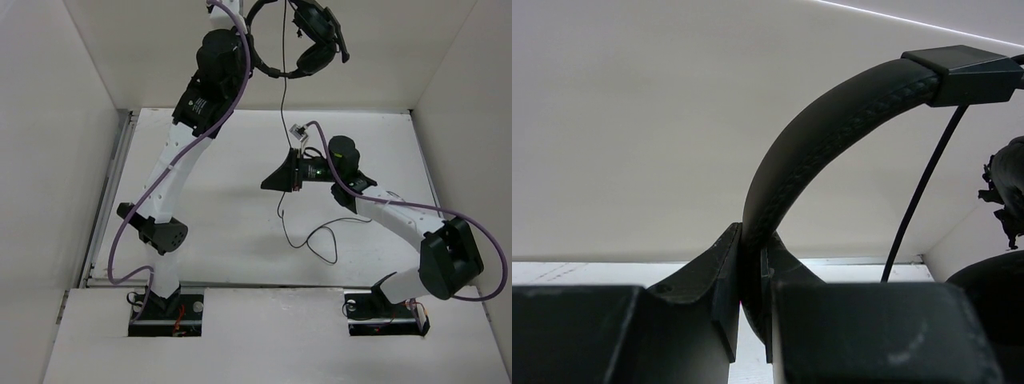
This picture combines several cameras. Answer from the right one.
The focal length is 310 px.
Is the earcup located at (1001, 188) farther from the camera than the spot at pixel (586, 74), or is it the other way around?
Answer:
the spot at pixel (586, 74)
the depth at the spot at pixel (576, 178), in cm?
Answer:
48.3 cm
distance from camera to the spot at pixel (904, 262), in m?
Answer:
0.873 m
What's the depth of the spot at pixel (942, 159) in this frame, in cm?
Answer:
59.4 cm
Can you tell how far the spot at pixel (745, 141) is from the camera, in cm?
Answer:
48.1 cm
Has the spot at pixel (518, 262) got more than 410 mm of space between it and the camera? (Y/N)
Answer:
Y
